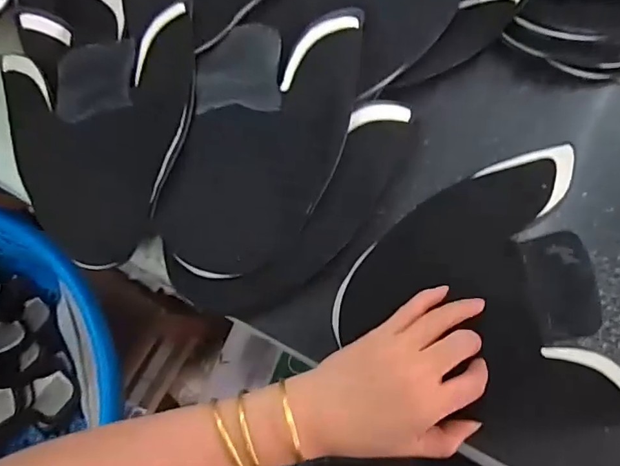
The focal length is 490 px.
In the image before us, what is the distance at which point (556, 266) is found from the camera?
332mm

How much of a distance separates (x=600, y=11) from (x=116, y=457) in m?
0.458

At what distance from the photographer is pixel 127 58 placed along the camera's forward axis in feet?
1.482

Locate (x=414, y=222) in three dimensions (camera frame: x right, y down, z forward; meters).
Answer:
(0.082, -0.008, 0.366)

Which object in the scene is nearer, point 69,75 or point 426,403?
point 426,403

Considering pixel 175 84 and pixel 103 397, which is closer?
pixel 175 84

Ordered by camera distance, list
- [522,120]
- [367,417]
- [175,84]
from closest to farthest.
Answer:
[367,417], [522,120], [175,84]

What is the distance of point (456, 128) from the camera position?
375 mm

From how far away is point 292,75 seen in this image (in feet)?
1.268

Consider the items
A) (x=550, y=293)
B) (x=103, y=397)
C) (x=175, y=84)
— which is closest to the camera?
(x=550, y=293)

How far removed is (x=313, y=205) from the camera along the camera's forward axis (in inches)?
14.56

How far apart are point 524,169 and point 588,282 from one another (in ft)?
0.321

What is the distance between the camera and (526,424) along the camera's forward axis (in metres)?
0.311

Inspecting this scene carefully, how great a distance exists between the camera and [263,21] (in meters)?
0.408

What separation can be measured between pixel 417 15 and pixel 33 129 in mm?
346

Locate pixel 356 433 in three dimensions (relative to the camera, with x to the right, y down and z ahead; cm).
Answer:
(2.9, 11.9, 27.6)

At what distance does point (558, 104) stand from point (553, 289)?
0.475ft

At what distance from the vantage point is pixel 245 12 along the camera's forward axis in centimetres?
41.4

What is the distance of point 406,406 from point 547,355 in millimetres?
120

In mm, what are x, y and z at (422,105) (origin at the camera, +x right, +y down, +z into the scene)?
(90, -98, 380)

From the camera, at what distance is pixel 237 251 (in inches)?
15.07

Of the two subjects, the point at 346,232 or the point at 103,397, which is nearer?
the point at 346,232

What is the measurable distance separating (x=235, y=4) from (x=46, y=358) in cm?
57.1
